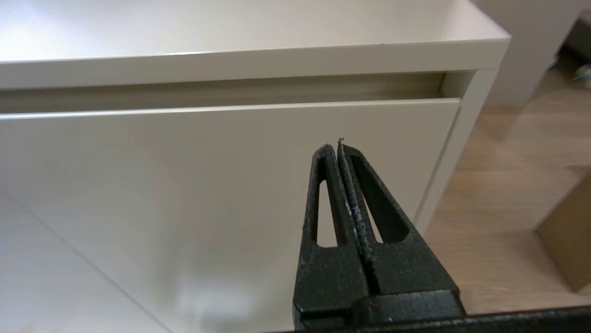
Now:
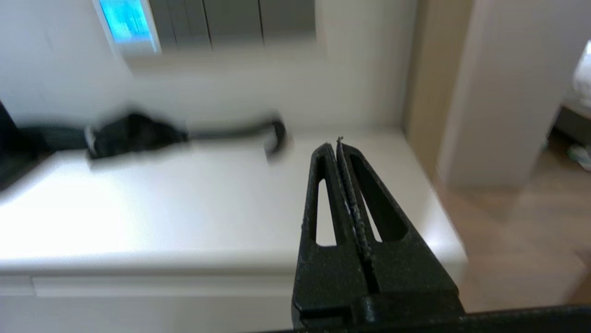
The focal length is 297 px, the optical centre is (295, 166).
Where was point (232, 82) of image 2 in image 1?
out of view
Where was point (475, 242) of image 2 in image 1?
[471, 159]
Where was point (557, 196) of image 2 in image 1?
[558, 116]
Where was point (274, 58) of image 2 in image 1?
out of view
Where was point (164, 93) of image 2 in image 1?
out of view
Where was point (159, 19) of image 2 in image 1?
out of view
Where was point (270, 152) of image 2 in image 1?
out of view
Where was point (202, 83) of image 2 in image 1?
out of view
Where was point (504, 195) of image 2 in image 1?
[504, 115]
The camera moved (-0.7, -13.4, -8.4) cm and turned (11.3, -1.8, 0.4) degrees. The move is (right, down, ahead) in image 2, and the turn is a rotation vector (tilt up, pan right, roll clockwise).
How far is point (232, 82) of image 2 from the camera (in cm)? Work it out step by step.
In image 1: out of view, so can't triangulate
Depth: about 55.7 cm
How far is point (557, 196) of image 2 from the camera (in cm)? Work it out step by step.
In image 1: (558, 116)
Lens distortion: too large to triangulate
Depth: about 154.1 cm
